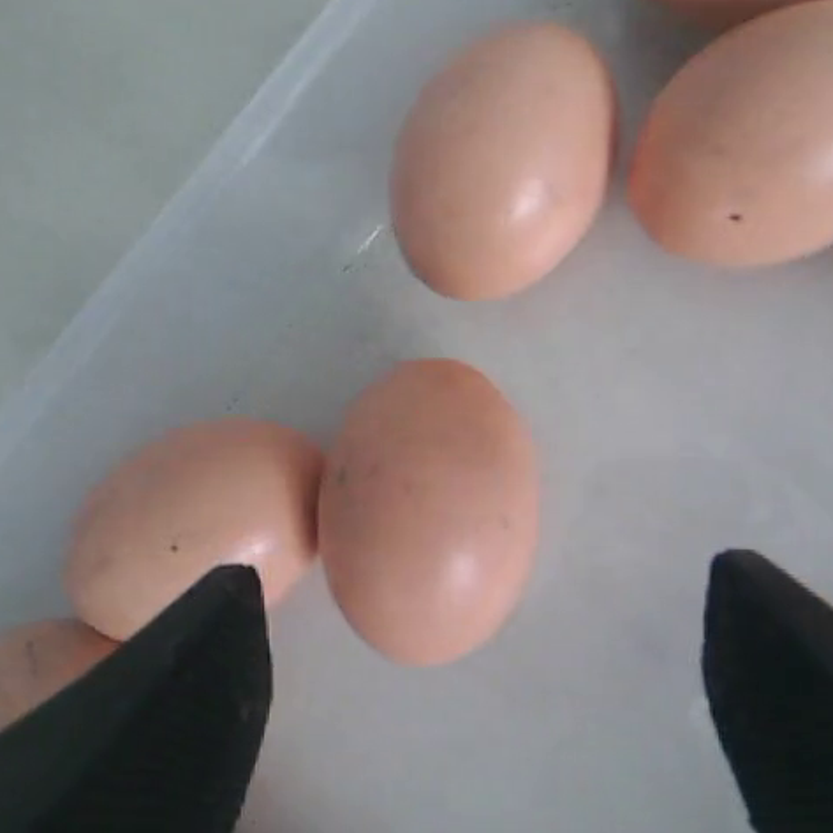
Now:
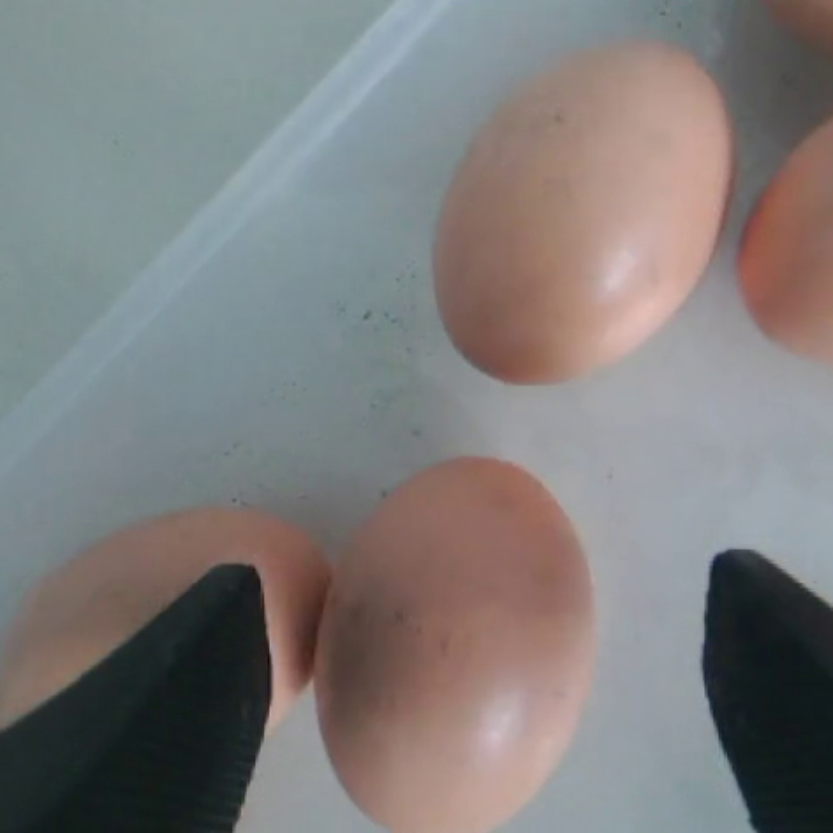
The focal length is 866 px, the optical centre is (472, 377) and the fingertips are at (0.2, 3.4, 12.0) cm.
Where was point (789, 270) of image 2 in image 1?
[659, 184]
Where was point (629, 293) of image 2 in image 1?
[540, 215]
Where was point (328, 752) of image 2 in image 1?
[336, 601]
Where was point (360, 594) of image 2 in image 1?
[346, 474]
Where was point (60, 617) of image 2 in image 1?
[115, 508]
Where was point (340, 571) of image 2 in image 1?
[332, 455]
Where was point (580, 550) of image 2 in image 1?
[520, 422]
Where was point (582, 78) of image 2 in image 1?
[488, 52]
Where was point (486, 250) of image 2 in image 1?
[426, 189]
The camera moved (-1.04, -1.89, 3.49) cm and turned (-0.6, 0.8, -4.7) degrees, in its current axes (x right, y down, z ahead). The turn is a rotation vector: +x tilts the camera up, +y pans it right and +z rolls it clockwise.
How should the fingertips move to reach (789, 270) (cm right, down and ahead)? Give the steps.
Match in image 1: (659, 184)
Lens distortion: small
Corrected for the turn = (659, 184) rotated by (0.6, -0.8, 4.7) degrees = (662, 191)
Disparity in x = 662 - 789 = -127 px
Pixels from centre = 662 - 472 = 190 px
Depth = (focal length * move right - pixels from centre * move ahead) / disparity = (866 * (-1.04) - 190 * 3.49) / (-127) = (-900.64 - 663.1) / (-127) = -1563.74 / (-127) = 12.3 cm
Right of the camera = (x - centre x) * depth / focal length = (789 - 472) * 12.3 / 866 = 4.5 cm
Down from the camera = (y - centre y) * depth / focal length = (270 - 377) * 12.3 / 866 = -1.5 cm
From the fingertips = (right, down, depth) - fingertips = (4.5, -1.5, 12.3) - (0.2, 3.4, 12.0) = (4.3, -4.9, 0.3) cm
Between the fingers? no
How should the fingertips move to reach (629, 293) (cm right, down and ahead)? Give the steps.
Match in image 1: (540, 215)
Lens distortion: small
Corrected for the turn = (540, 215) rotated by (0.6, -0.8, 4.7) degrees = (541, 211)
Disparity in x = 541 - 629 = -88 px
Pixels from centre = 541 - 472 = 69 px
Depth = (focal length * move right - pixels from centre * move ahead) / disparity = (866 * (-1.04) - 69 * 3.49) / (-88) = (-900.64 - 240.81) / (-88) = -1141.45 / (-88) = 13.0 cm
Right of the camera = (x - centre x) * depth / focal length = (629 - 472) * 13.0 / 866 = 2.4 cm
Down from the camera = (y - centre y) * depth / focal length = (293 - 377) * 13.0 / 866 = -1.3 cm
From the fingertips = (right, down, depth) - fingertips = (2.4, -1.3, 13.0) - (0.2, 3.4, 12.0) = (2.2, -4.7, 1.0) cm
Between the fingers? no
